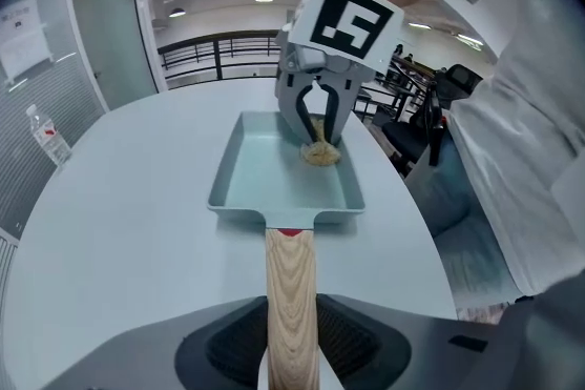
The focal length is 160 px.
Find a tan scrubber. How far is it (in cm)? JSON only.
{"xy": [319, 154], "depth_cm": 21.0}
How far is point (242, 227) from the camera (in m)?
0.170
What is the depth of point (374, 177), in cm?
22.7
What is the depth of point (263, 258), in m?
0.156
